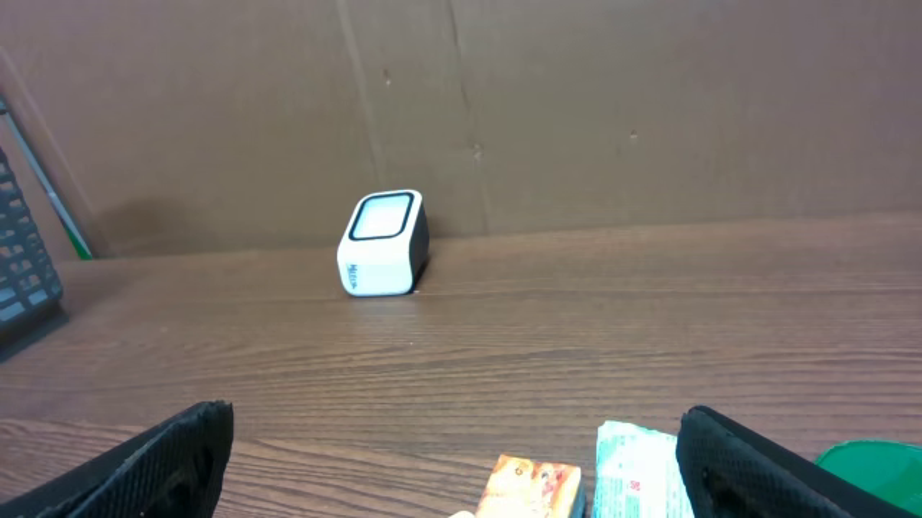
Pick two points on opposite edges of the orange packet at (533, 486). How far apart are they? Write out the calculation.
Actual size ≈ 5.4 cm
Edges: (486, 486), (582, 486)
Size in the image = 582 − 486 = 96 px
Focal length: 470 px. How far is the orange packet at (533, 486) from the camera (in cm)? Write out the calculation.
Distance = focal length × actual size ÷ size in the image = 470 × 5.4 ÷ 96 = 26.4 cm
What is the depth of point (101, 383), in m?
0.488
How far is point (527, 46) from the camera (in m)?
0.539
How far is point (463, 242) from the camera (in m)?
0.653
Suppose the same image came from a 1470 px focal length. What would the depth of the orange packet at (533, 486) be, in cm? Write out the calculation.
Distance = focal length × actual size ÷ size in the image = 1470 × 5.4 ÷ 96 = 82.7 cm
